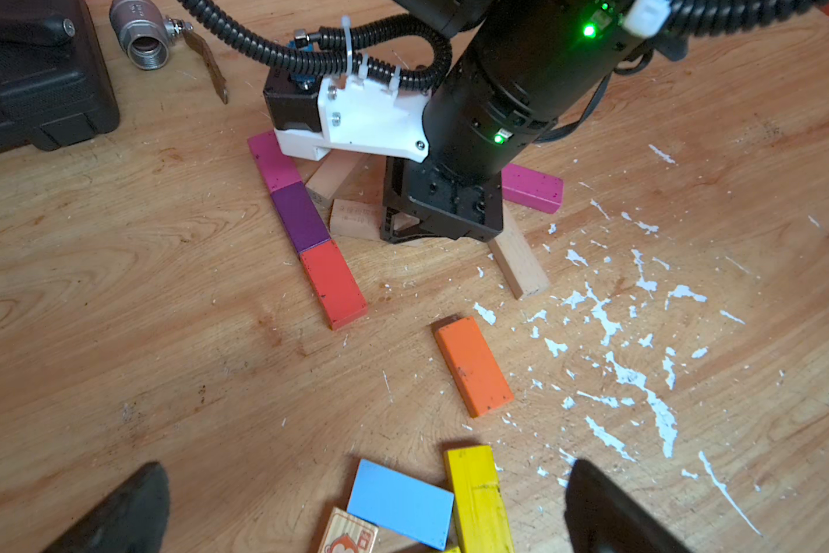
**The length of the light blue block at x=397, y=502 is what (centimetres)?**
around 6cm

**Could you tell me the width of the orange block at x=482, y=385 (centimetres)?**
around 3cm

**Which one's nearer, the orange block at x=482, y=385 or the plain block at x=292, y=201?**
the orange block

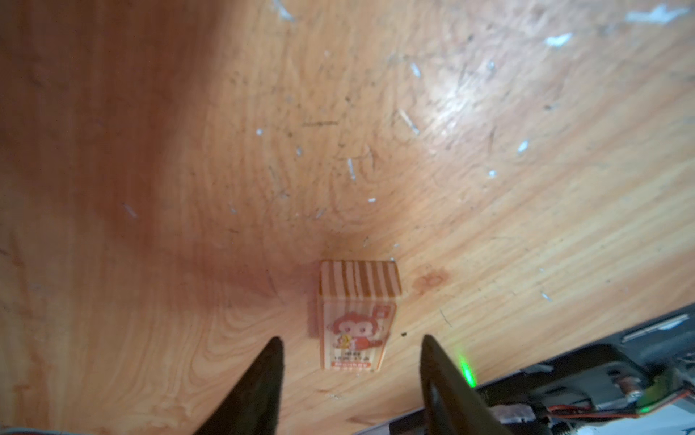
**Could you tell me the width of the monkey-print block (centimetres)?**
around 3cm

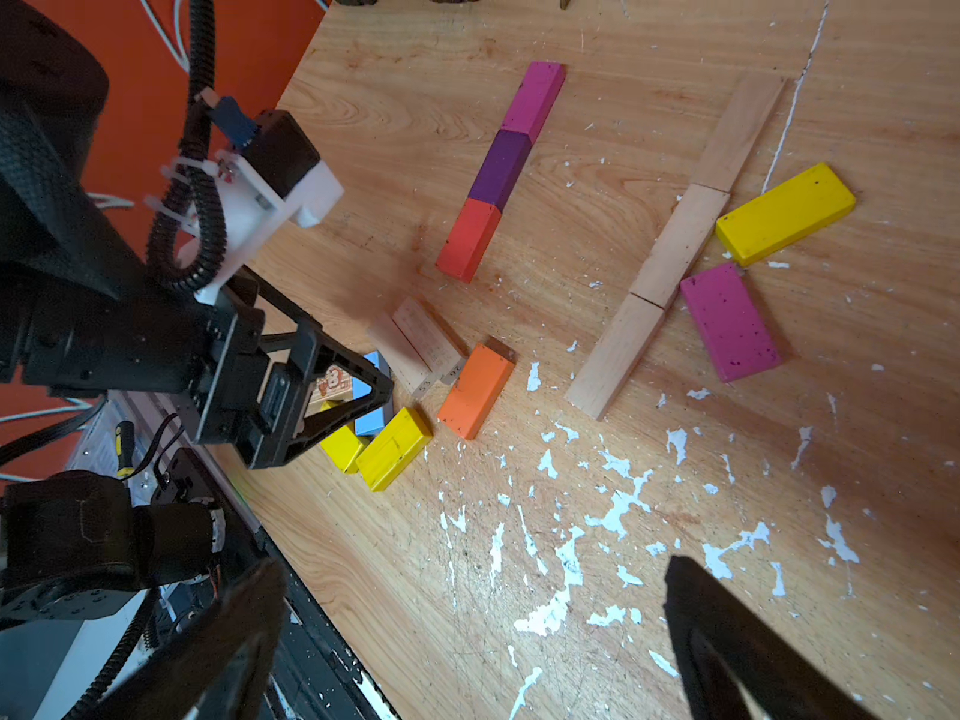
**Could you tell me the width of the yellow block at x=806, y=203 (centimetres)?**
around 3cm

